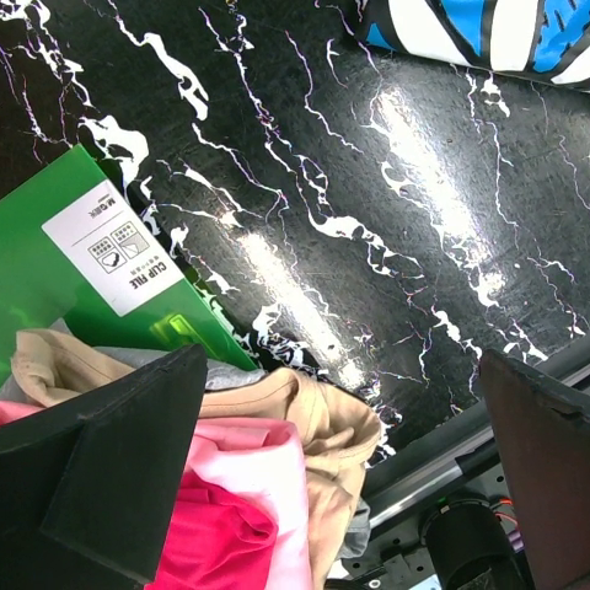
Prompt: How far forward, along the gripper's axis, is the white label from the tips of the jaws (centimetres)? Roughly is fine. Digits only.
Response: 13

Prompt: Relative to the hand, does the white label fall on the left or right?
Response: left

